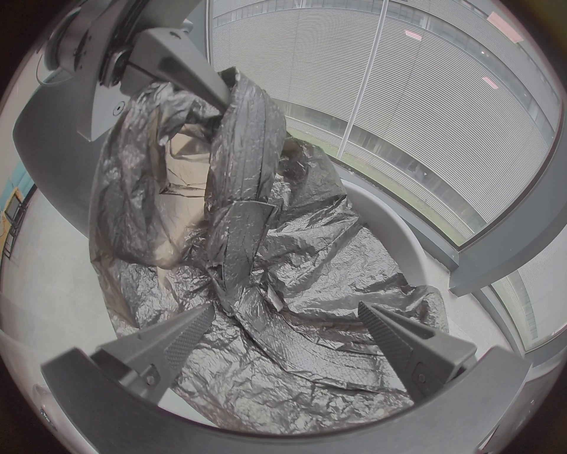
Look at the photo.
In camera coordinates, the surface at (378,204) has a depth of 6.1 inches.
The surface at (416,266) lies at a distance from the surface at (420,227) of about 16.2 inches.
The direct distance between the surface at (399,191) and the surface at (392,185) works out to 1.4 inches.
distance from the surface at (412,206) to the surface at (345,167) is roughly 11.0 inches
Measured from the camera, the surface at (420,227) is 15.7 inches away.
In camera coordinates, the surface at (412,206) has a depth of 17.1 inches.
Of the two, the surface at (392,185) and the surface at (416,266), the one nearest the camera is the surface at (416,266).
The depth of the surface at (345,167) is 20.3 inches.
